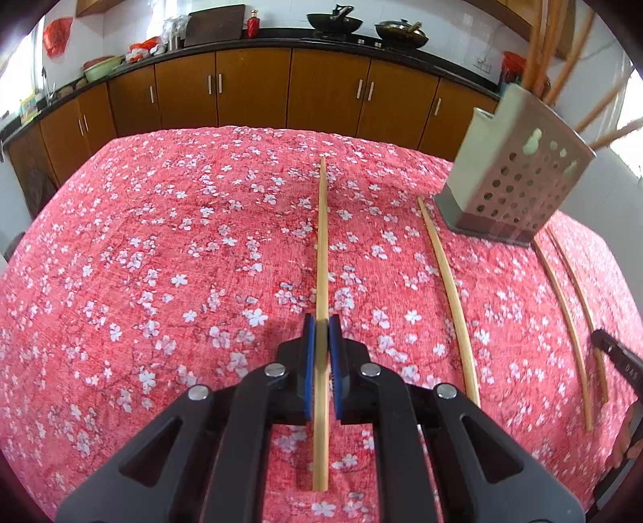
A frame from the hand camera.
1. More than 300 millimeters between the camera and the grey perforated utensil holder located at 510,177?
No
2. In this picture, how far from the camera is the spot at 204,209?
17.9 centimeters
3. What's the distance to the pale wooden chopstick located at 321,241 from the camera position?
16.6 centimeters
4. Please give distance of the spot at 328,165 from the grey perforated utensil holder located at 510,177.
17.8 centimeters
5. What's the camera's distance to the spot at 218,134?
27.0 centimeters
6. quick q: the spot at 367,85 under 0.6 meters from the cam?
No
